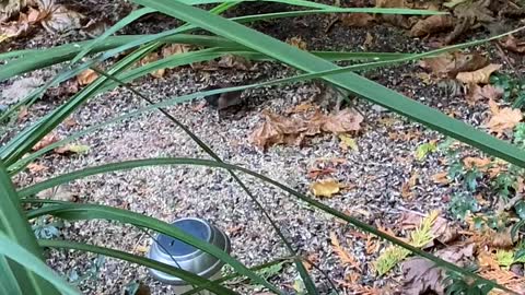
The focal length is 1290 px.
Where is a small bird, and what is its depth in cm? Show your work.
Location: (223, 98)
Opposite edges: (205, 97), (242, 99)
Size in the image = √((242 − 205)² + (99 − 97)²) = 37 px
Real size ≈ 6.1 cm
Depth = focal length × real size ÷ size in the image = 1290 × 6.1 ÷ 37 = 212.7 cm
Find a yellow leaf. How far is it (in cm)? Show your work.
Location: (478, 74)
Opposite edges: (457, 79), (501, 66)
Size in the image = √((501 − 457)² + (79 − 66)²) = 46 px
Real size ≈ 7.3 cm
Depth = focal length × real size ÷ size in the image = 1290 × 7.3 ÷ 46 = 204.7 cm
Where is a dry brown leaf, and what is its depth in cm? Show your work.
Location: (303, 127)
Opposite edges: (251, 136), (362, 118)
Size in the image = √((362 − 251)² + (136 − 118)²) = 112 px
Real size ≈ 17.7 cm
Depth = focal length × real size ÷ size in the image = 1290 × 17.7 ÷ 112 = 203.9 cm
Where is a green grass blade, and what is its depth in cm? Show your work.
Location: (206, 93)
Opposite edges: (0, 150), (499, 36)
Size in the image = √((499 − 0)² + (150 − 36)²) = 512 px
Real size ≈ 51.7 cm
Depth = focal length × real size ÷ size in the image = 1290 × 51.7 ÷ 512 = 130.3 cm
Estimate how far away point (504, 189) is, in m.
1.867
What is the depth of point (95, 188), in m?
1.994
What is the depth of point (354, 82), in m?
1.064
